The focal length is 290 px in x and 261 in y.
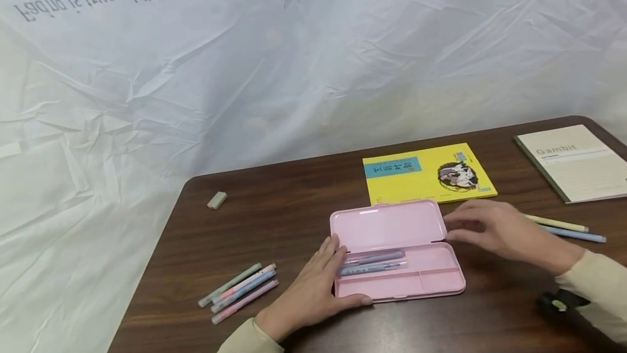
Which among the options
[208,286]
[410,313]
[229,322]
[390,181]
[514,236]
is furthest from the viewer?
[390,181]

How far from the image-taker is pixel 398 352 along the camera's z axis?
1.281 feet

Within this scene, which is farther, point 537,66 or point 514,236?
point 537,66

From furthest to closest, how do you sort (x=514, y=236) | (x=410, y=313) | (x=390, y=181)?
1. (x=390, y=181)
2. (x=410, y=313)
3. (x=514, y=236)

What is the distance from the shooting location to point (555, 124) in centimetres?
61.2

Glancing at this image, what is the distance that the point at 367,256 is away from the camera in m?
0.495

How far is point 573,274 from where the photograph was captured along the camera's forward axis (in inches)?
11.83

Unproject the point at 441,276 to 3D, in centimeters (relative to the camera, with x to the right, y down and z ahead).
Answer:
(20.0, 17.3, 43.5)

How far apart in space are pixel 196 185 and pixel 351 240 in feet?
1.506

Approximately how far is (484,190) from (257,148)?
0.511 meters

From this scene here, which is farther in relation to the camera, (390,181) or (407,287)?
(390,181)

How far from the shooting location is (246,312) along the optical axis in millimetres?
490

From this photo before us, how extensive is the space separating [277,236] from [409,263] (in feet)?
0.860

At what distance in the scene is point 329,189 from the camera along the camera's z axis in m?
0.640

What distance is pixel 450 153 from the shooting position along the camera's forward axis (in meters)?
0.609

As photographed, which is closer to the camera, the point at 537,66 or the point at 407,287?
the point at 407,287

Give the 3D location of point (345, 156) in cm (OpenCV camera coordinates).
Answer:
(8.0, -5.4, 69.9)

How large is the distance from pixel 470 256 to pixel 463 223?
0.063m

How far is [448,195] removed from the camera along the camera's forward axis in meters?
0.538

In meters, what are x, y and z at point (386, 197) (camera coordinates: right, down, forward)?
(0.148, 0.047, 0.575)

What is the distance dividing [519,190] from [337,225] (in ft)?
1.160

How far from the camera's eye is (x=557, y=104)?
0.589 metres

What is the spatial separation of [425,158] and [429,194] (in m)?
0.109
